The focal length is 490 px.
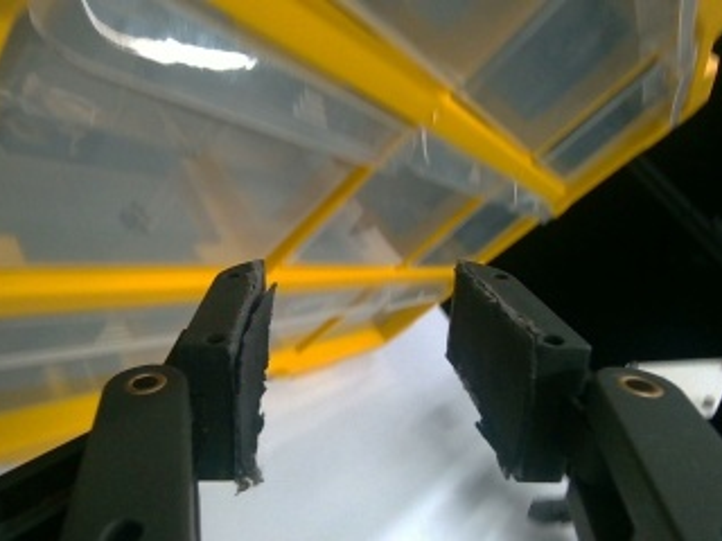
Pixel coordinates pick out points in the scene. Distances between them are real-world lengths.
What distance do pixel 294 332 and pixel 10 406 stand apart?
15.4 cm

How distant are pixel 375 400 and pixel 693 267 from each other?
1246 mm

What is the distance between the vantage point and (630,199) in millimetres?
1361

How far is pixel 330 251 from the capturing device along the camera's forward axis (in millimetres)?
231

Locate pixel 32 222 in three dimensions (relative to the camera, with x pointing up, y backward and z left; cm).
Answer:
(1.1, -10.8, 7.7)

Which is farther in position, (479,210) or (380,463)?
(380,463)

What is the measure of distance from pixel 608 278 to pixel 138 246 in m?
1.473

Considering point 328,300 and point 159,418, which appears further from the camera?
point 328,300

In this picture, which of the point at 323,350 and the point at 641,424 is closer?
the point at 641,424

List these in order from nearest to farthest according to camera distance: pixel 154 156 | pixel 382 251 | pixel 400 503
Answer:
pixel 154 156 < pixel 382 251 < pixel 400 503

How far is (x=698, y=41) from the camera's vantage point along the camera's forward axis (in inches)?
9.05

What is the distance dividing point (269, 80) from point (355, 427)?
1.036 feet

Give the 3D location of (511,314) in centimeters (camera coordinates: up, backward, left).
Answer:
(-0.7, -8.5, -2.5)

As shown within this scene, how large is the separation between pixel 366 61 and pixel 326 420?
288mm

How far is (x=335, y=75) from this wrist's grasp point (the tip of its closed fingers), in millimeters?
54

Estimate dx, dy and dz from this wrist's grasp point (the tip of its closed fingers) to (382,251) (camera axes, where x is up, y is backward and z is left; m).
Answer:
(0.018, -0.157, -0.012)

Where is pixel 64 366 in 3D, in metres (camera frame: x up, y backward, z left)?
(-0.036, -0.174, 0.111)

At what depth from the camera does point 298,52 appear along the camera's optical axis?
10.3 cm

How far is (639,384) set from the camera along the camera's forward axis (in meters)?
0.073

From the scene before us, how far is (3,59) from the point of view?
74 mm

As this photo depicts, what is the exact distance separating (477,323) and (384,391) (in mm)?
353

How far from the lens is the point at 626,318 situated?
140.7 cm

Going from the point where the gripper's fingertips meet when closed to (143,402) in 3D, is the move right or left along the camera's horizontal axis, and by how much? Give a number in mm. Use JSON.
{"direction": "left", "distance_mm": 28}

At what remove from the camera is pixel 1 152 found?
88mm

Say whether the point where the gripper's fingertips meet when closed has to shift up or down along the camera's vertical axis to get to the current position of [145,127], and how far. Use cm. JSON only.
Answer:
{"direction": "up", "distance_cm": 3.9}

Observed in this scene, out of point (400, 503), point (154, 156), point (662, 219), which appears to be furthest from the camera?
point (662, 219)

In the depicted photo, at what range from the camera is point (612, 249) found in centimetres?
139.6
